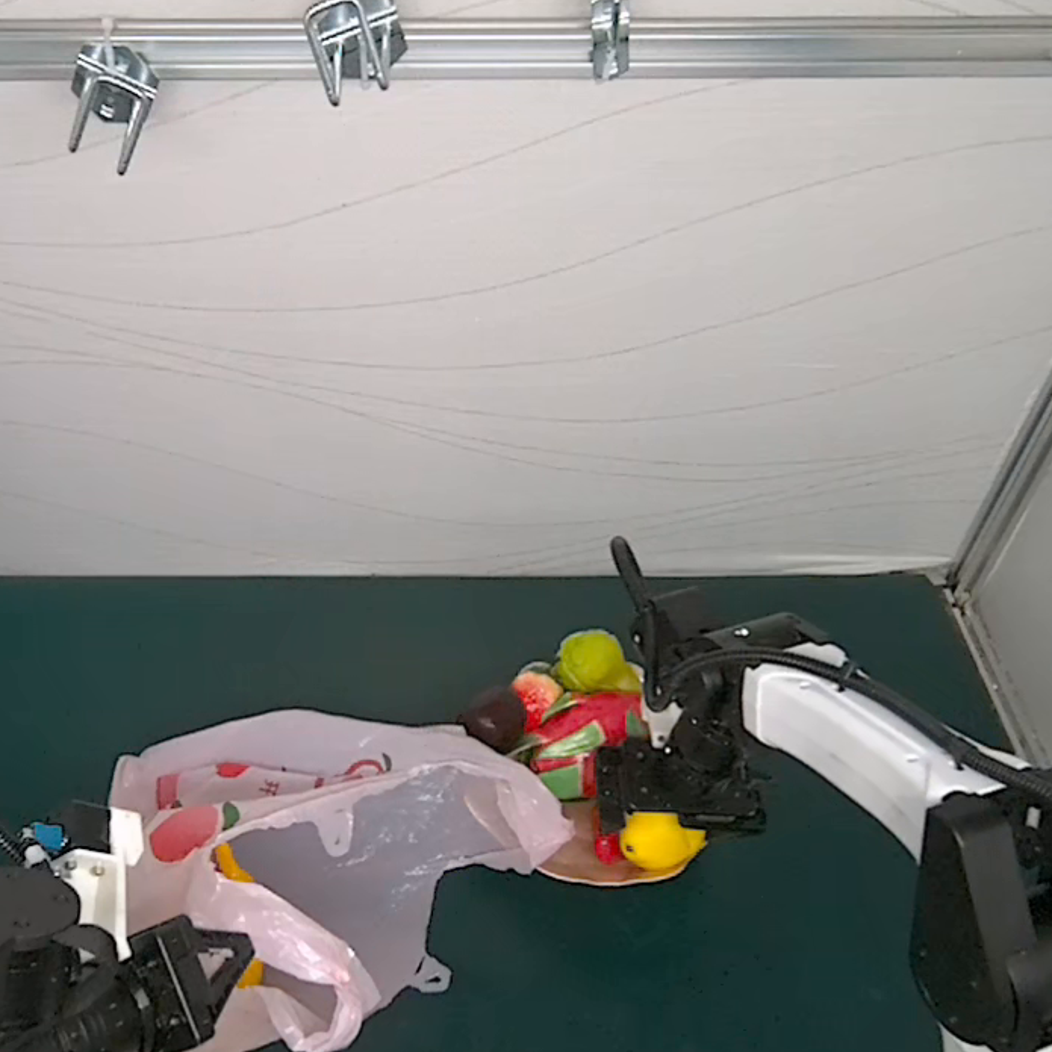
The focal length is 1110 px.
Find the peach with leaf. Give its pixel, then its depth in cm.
(536, 690), 102.3 cm
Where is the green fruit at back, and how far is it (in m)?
(589, 663), 1.032 m
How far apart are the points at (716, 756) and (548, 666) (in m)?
0.276
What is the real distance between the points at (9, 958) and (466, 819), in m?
0.540
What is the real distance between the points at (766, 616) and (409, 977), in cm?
39.2
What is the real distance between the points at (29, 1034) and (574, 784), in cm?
58.7
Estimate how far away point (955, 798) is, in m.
0.558
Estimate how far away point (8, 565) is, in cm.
126.0
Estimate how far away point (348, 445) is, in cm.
112.4
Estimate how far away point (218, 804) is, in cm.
76.3
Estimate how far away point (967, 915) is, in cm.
53.4
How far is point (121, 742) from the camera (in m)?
1.039
